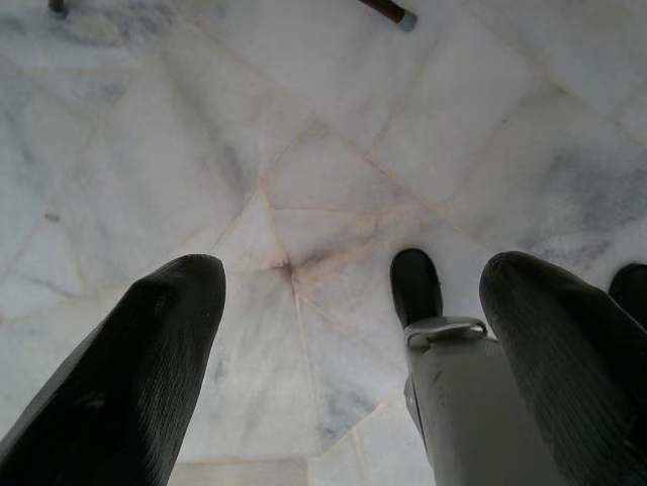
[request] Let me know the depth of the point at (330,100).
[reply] Around 67.1 cm
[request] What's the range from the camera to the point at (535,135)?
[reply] Around 62.8 cm
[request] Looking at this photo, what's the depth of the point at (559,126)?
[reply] Around 62.3 cm
